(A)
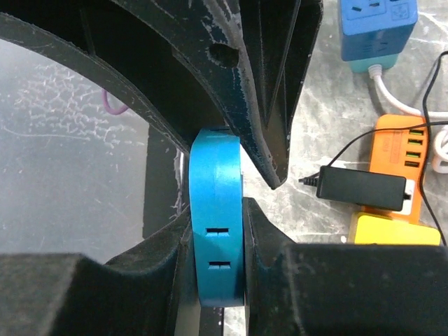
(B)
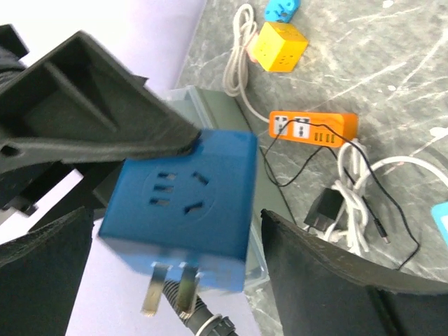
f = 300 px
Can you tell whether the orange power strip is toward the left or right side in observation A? right
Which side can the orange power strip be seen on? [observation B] right
